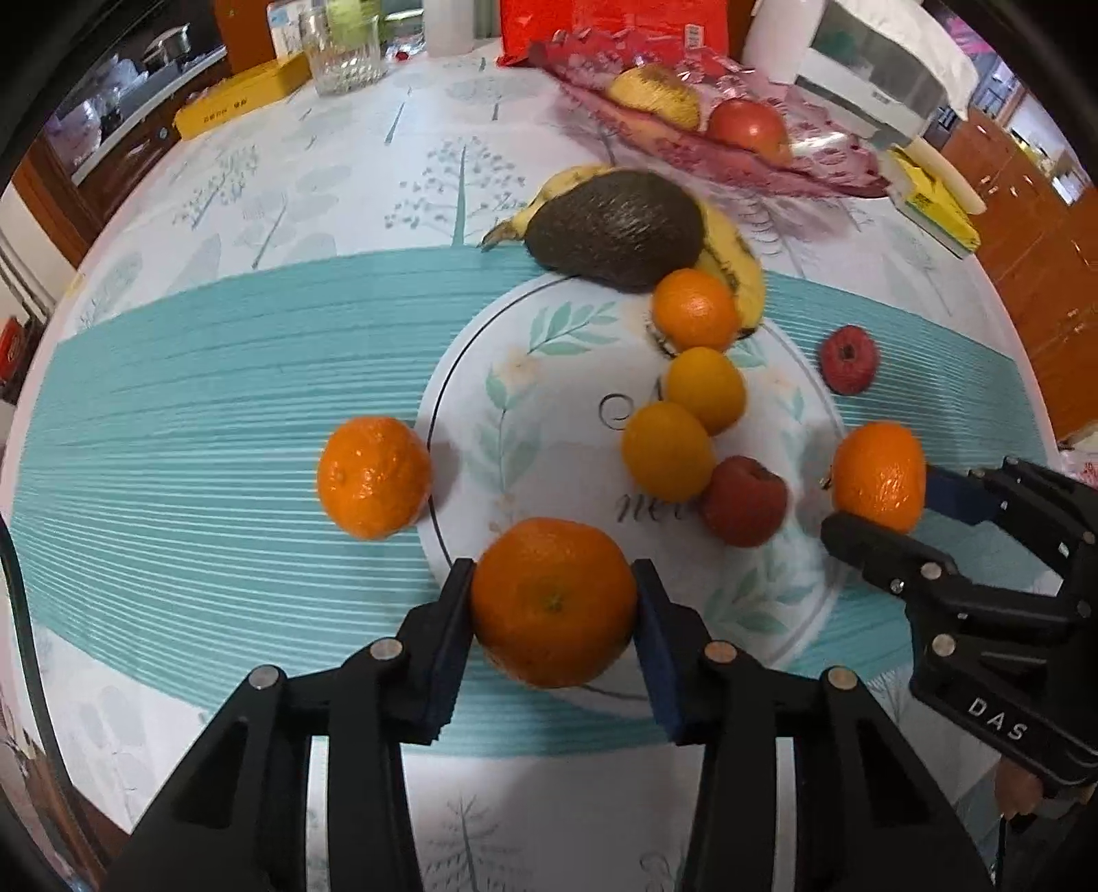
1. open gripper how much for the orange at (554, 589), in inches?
1.6 inches
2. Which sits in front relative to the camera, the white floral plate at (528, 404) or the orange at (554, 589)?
the orange
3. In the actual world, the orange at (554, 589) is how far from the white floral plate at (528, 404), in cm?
9.2 centimeters
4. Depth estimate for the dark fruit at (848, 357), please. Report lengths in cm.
16.4 centimeters
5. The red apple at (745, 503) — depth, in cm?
13.2 centimeters
